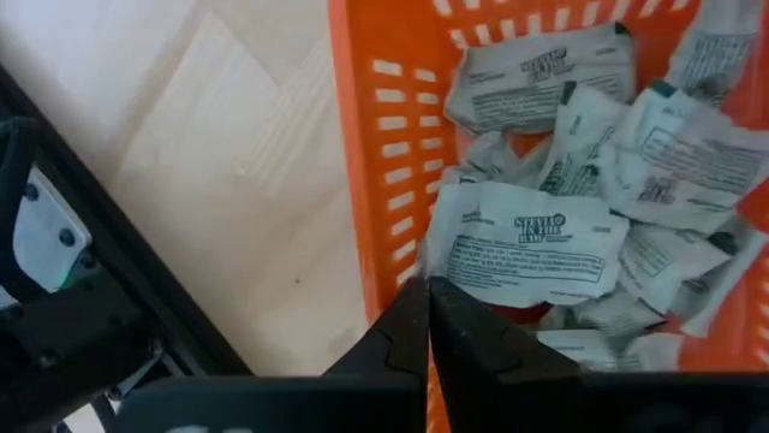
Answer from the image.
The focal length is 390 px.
Left or right of the claw is the packet at pixel (513, 72)?

Right.

Tell me the sideways offset of the orange bin at pixel (399, 37) relative to the end effector.

Left 7 millimetres.

